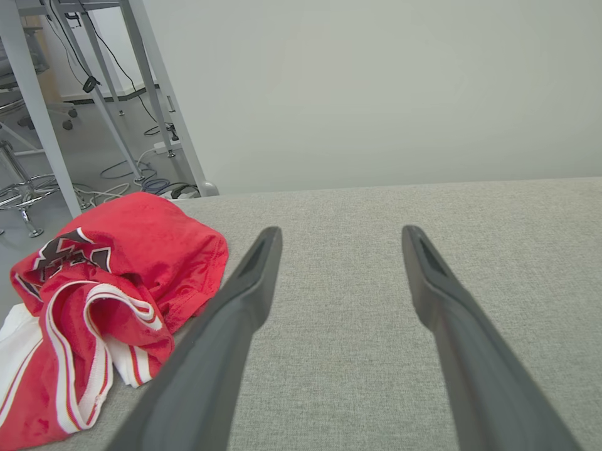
> I'd like the distance from the camera to the point at (305, 48). (in centimetres)
54.7
> For the point at (387, 69) and the point at (97, 268), which is farther from the camera?
point at (387, 69)
> Is the point at (458, 17) nearer to the point the photo was taken from than the point at (286, 93)?
Yes.
> Does the camera see the point at (291, 379) from a shorter distance than the point at (510, 119)?
Yes.
> Any idea how far the point at (510, 119) is from the point at (305, 48) in centimetres?
41.5
